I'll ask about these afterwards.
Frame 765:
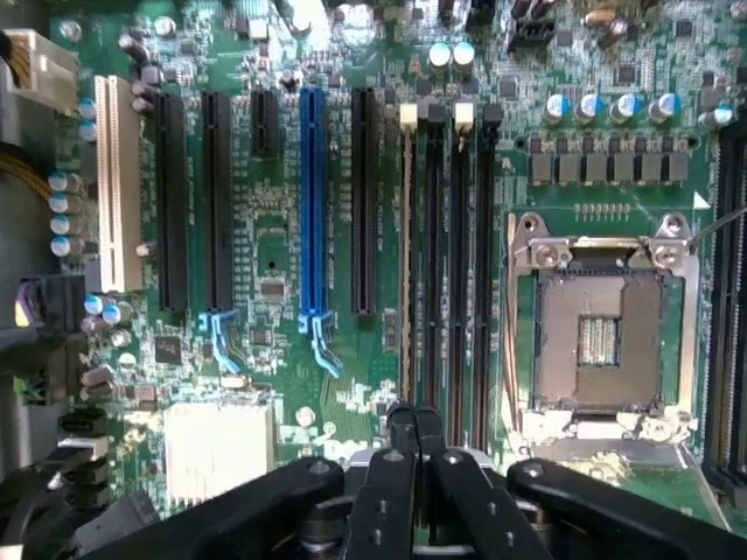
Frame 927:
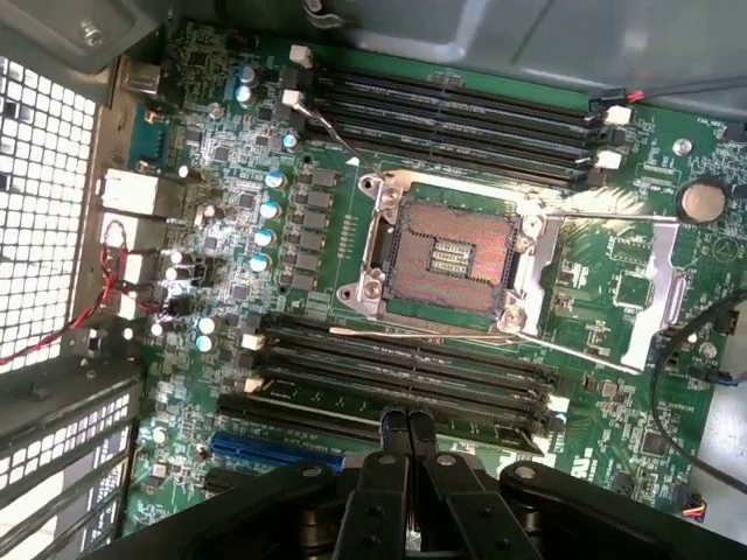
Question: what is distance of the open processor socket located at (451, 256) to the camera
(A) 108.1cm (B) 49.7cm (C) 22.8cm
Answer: C

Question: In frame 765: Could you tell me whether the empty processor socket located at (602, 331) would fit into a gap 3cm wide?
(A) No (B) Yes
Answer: A

